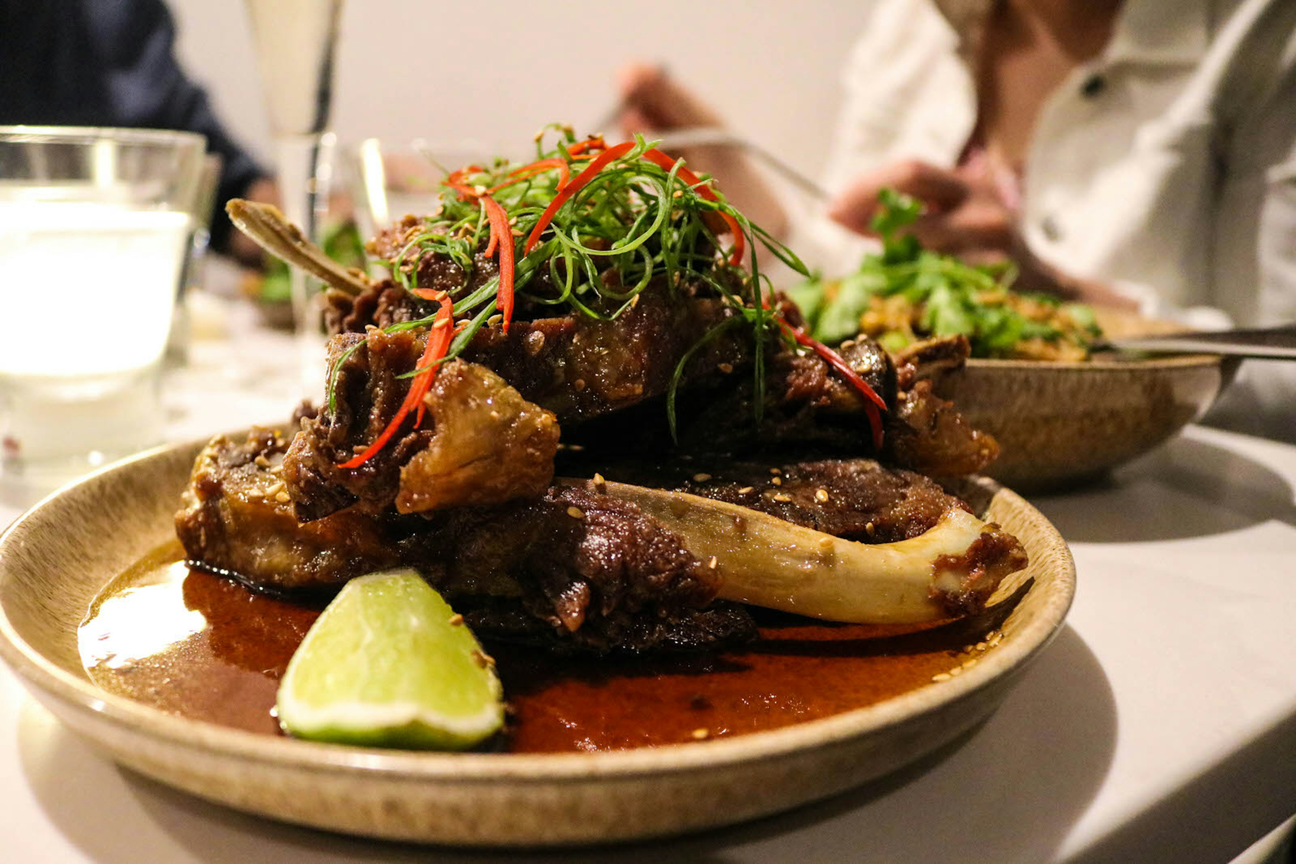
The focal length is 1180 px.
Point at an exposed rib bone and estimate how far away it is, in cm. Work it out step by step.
Position in the image: (825, 561)
Opposite edges: (599, 487), (992, 588)
Size in pixels = sqrt((992 - 599)^2 + (588 - 487)^2) = 406 px
Actual size: about 9.9 cm
Depth = focal length * actual size / size in pixels = 1180 * 9.9 / 406 = 28.8 cm
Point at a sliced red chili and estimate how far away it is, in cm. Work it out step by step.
Position in the image: (419, 380)
Opposite edges: (358, 467), (453, 303)
Size in pixels = sqrt((453 - 358)^2 + (467 - 303)^2) = 190 px
Actual size: about 4.5 cm
Depth = focal length * actual size / size in pixels = 1180 * 4.5 / 190 = 27.9 cm
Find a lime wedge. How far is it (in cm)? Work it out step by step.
Position in the image: (392, 671)
Opposite edges: (291, 661), (498, 681)
Size in pixels = sqrt((498 - 291)^2 + (681 - 661)^2) = 208 px
Actual size: about 4.2 cm
Depth = focal length * actual size / size in pixels = 1180 * 4.2 / 208 = 23.8 cm
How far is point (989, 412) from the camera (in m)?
0.403
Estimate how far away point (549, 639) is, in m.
0.288
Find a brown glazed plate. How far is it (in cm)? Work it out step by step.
Position in the image: (1084, 404)
Opposite edges: (975, 427), (1234, 373)
Size in pixels = sqrt((1234 - 975)^2 + (427 - 373)^2) = 265 px
Actual size: about 9.2 cm
Depth = focal length * actual size / size in pixels = 1180 * 9.2 / 265 = 41.0 cm
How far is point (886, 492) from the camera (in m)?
0.317
